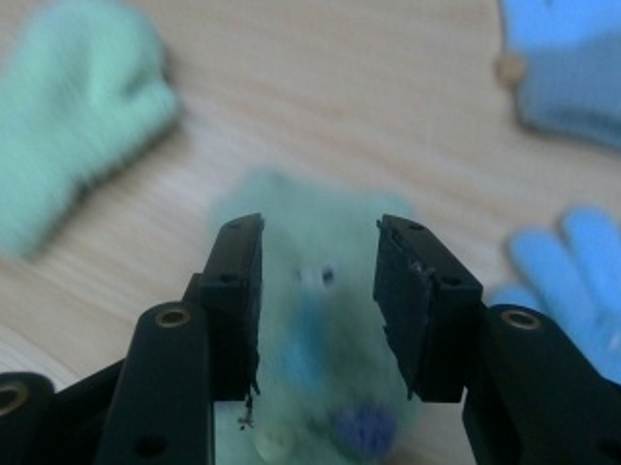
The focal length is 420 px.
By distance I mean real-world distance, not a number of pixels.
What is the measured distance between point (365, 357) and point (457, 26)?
0.18 metres

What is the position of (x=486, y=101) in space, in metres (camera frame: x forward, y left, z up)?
(0.192, -0.077, 0.058)

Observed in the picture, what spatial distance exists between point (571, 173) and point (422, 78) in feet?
0.24

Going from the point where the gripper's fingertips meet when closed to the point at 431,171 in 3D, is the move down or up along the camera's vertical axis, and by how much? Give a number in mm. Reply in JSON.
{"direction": "up", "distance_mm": 31}

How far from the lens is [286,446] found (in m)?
0.10

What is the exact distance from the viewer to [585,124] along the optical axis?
0.567 ft

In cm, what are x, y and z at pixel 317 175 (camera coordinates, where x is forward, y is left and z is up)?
(17.2, -0.2, 2.3)

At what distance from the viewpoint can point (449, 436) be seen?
12.9 centimetres

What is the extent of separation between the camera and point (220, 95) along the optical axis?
0.19 m

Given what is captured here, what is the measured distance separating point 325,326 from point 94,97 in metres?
0.13

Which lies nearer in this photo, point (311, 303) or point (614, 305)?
point (311, 303)

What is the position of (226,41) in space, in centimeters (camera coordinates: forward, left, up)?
(20.2, 4.1, 9.3)

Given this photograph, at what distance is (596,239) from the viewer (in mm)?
156

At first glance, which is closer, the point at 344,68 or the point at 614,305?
the point at 614,305

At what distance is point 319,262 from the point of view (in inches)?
4.50

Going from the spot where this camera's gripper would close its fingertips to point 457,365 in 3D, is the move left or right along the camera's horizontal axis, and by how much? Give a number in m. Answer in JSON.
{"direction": "right", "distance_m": 0.024}

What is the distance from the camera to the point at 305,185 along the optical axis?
16.9 cm

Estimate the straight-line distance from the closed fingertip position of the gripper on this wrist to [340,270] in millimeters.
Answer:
8

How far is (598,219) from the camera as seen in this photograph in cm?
16.1

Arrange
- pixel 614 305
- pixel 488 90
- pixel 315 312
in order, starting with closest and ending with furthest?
pixel 315 312 → pixel 614 305 → pixel 488 90

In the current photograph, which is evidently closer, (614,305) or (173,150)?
(614,305)

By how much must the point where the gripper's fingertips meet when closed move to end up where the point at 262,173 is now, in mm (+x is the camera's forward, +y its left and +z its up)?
(58, 20, 30)

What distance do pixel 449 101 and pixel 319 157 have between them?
0.07 meters

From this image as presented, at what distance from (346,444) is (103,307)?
0.10 metres

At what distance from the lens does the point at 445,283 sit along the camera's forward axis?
0.07 m

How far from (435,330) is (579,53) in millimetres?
179

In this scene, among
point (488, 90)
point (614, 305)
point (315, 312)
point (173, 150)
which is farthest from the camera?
point (488, 90)
